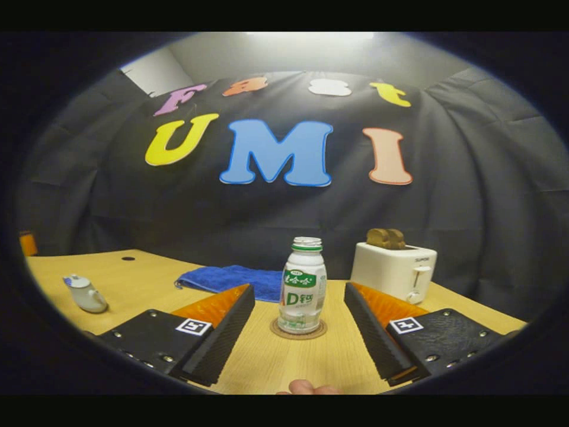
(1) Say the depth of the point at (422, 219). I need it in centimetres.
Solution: 47.5 centimetres
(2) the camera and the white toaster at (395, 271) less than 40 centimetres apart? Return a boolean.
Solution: true
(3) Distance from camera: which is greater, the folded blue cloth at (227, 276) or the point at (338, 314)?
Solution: the folded blue cloth at (227, 276)
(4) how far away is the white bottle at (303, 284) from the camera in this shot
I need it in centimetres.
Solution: 20.5 centimetres
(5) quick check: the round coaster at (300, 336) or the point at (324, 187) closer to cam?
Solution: the round coaster at (300, 336)
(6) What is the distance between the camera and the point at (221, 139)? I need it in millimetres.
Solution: 537 millimetres
